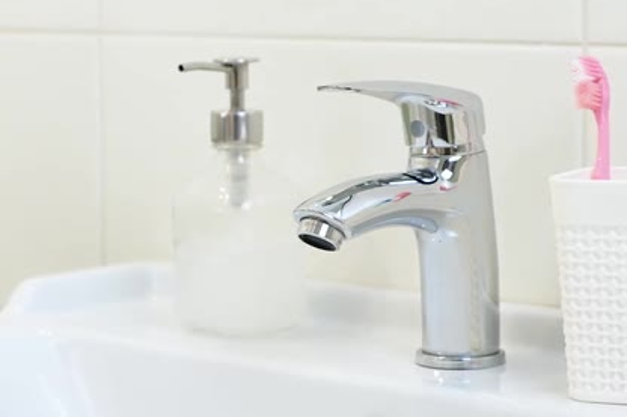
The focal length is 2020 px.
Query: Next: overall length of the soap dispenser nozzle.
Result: 5.2 cm
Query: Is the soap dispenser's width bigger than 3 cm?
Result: Yes
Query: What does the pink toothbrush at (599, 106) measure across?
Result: 1.5 cm
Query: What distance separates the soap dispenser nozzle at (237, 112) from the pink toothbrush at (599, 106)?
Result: 23.3 cm
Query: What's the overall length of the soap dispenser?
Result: 16.2 cm
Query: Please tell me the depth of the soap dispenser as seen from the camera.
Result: 117.8 cm
